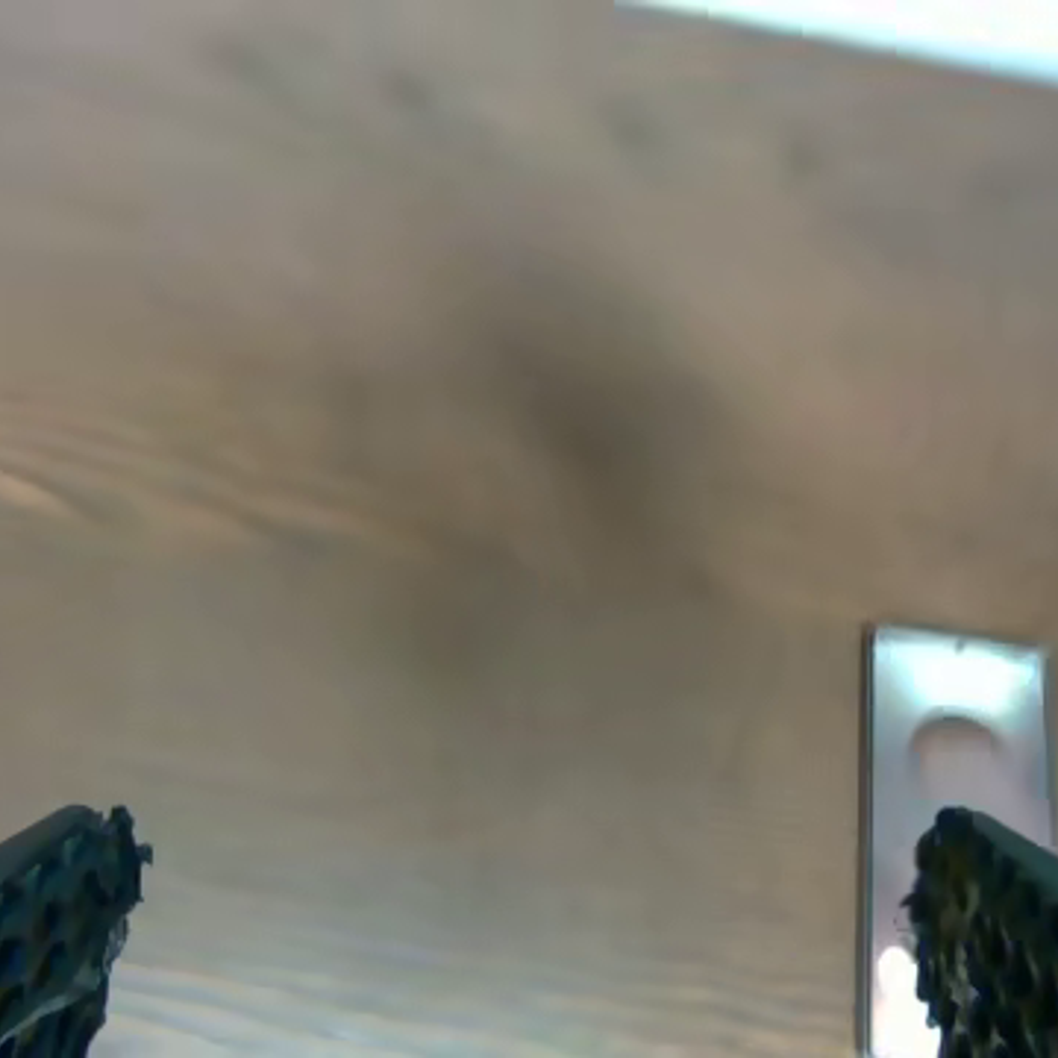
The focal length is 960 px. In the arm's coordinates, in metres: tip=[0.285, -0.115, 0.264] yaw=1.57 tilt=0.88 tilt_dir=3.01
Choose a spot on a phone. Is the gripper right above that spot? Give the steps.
Phone: pixel (953, 733)
Spot straight below the gripper: (401, 923)
Error right in the picture ≈ 0.228 m
Error up in the picture ≈ 0.077 m
Picture right, in the arm's axes = (cos(yaw), sin(yaw)) = (cos(1.57), sin(1.57)) = (0.001, 1.000)
Picture up, in the arm's axes = (-sin(yaw), cos(yaw)) = (-1.000, 0.001)
Move = error right × picture right + error up × picture up = 0.228 × (0.001, 1.000) + 0.077 × (-1.000, 0.001) = (-0.077, 0.228) m
New position = tip + move = (0.285, -0.115) + (-0.077, 0.228) = (0.208, 0.113) m
Length of the move = √((-0.077)² + 0.228²) = 0.241 m
Lined up (within 0.02 m)? 0.241 ≥ 0.02, so no
